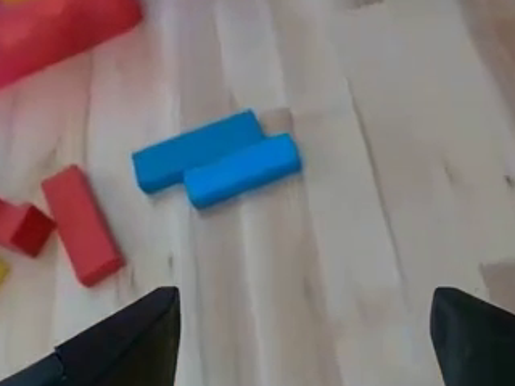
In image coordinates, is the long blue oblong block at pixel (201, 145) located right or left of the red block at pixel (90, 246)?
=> Right
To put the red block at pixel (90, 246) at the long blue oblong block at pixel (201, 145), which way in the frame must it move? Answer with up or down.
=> Up
